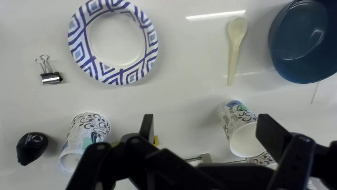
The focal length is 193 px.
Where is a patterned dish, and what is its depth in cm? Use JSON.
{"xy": [117, 39], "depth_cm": 35.8}
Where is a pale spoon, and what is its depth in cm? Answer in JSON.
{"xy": [235, 47], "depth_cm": 38.7}
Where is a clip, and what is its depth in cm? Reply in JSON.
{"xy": [51, 78], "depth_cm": 37.3}
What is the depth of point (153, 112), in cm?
45.1
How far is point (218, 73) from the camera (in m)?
0.418
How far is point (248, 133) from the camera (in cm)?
38.4
